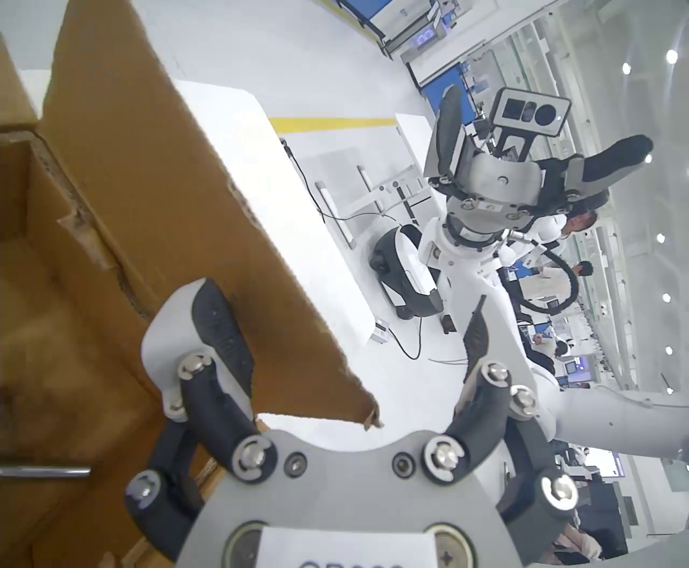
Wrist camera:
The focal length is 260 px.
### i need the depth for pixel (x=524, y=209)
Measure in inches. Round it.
8 inches

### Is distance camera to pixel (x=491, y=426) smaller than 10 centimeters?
Yep

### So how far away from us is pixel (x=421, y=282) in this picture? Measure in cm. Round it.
183 centimeters

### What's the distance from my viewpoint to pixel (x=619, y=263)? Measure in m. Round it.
4.77 meters

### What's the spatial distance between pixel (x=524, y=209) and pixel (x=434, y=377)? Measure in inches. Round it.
95 inches

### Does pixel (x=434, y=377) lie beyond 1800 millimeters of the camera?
Yep

